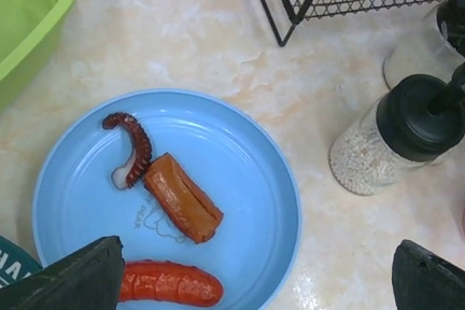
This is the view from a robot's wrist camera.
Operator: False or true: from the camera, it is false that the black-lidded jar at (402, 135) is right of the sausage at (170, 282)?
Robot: False.
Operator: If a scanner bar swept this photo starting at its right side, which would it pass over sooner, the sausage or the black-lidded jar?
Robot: The black-lidded jar.
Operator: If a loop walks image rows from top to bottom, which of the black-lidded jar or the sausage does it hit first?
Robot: The black-lidded jar.
